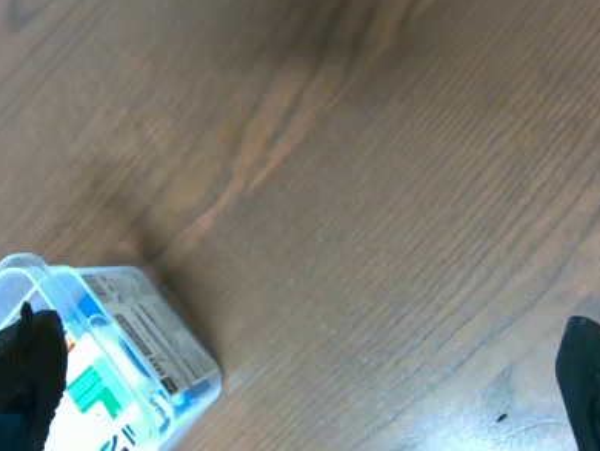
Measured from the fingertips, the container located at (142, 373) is 214 millimeters away.
